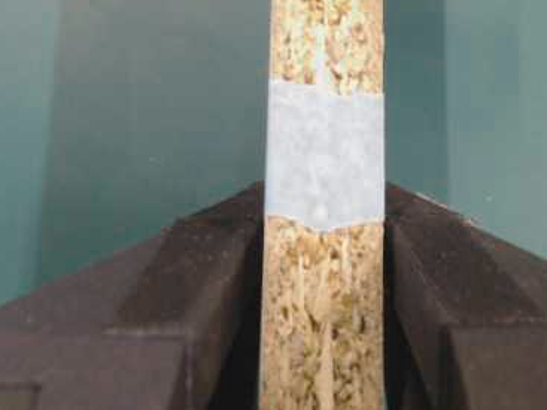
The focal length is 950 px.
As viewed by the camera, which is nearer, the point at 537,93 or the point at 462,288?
the point at 462,288

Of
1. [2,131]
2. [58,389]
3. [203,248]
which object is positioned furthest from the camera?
[2,131]

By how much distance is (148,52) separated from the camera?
18.3 cm

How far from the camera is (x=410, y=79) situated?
0.601 feet

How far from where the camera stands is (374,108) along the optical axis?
127mm

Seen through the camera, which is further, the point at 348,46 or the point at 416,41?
the point at 416,41

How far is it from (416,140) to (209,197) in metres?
0.04

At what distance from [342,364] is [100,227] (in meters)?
0.07

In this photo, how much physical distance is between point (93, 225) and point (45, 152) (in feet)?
0.06

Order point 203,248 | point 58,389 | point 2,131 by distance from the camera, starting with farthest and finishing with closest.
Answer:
point 2,131, point 203,248, point 58,389

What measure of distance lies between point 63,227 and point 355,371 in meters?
0.08

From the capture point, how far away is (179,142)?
18.0cm

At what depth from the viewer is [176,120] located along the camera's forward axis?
0.593 ft

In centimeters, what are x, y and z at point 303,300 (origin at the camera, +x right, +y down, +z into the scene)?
(0.4, 1.2, 12.2)

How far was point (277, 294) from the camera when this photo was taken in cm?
12.2

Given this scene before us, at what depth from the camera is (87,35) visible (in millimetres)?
184

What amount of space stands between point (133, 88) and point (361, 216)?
0.07 metres

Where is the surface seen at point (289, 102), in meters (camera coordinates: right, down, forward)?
(0.002, -0.014, 0.128)

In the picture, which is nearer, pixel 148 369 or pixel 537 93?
pixel 148 369

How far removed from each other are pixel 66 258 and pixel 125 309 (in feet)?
0.28

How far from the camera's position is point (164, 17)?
0.18 meters

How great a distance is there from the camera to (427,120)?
18.2cm

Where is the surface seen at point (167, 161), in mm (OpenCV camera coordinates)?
(-20, -8, 179)
